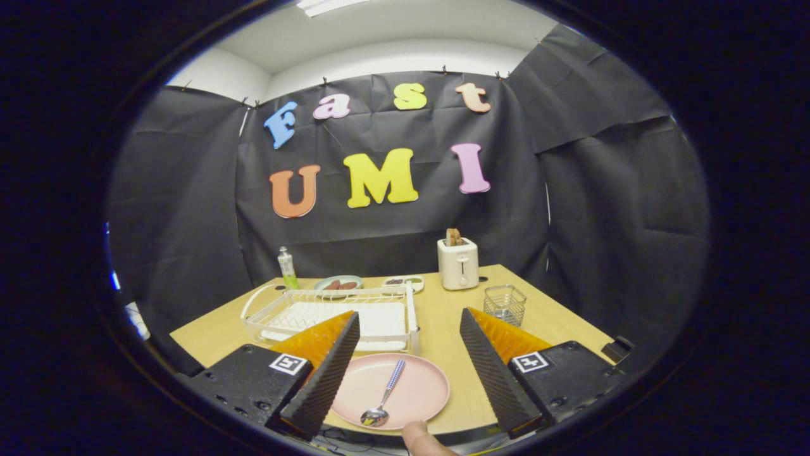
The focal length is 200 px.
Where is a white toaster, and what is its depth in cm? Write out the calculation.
Location: (459, 255)
Opposite edges: (439, 265), (478, 262)
Size in pixels = √((478 - 439)² + (265 - 262)²) = 39 px
Actual size ≈ 12.6 cm
Distance = focal length · actual size / size in pixels = 200 · 12.6 / 39 = 64.6 cm
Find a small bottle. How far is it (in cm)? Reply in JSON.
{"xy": [285, 258], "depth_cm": 66.6}
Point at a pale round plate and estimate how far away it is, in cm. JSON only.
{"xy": [426, 380], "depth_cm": 23.5}
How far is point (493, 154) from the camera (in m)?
0.90
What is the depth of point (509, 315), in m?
0.34
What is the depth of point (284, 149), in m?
0.88
